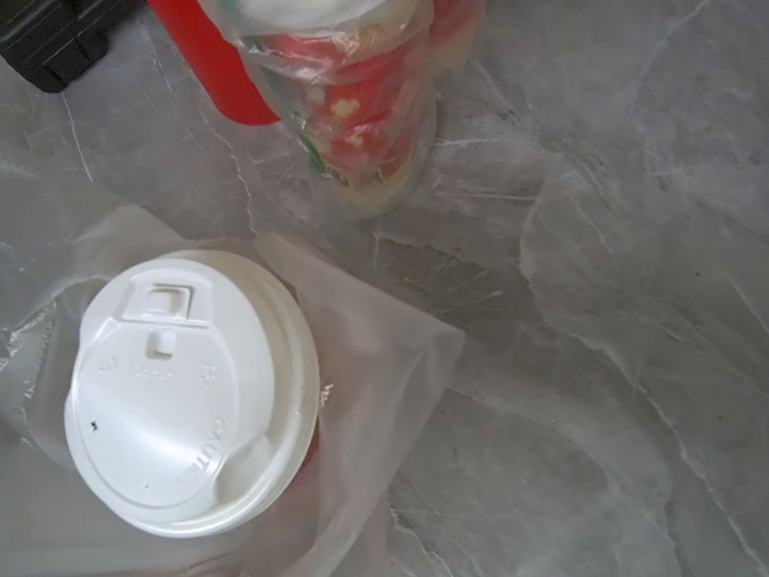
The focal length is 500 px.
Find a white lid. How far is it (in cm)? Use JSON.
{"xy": [193, 402], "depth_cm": 15.2}
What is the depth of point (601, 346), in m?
0.299
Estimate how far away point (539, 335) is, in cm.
31.0
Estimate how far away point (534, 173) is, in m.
0.332
